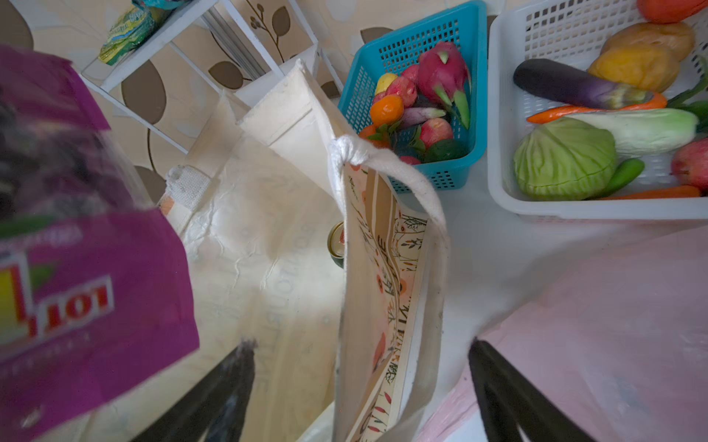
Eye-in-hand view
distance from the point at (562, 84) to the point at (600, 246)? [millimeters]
about 216 millimeters

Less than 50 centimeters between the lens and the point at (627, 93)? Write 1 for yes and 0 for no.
1

